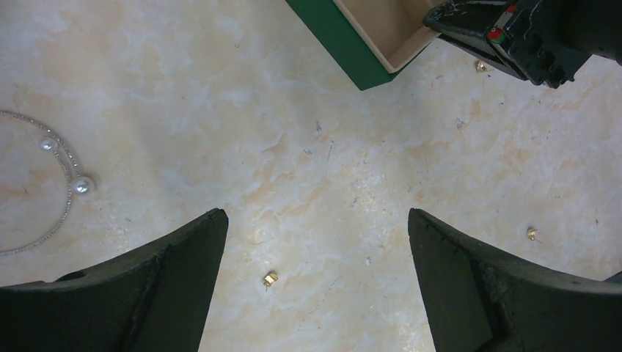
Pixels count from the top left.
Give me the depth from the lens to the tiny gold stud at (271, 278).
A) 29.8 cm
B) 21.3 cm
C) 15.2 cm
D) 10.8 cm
A)
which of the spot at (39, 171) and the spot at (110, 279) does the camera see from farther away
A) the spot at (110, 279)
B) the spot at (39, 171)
B)
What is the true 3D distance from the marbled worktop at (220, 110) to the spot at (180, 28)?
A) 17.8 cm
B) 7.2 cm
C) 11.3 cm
B)
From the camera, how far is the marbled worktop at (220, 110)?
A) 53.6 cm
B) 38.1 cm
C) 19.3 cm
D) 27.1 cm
D)
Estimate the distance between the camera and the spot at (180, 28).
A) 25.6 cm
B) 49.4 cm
A)
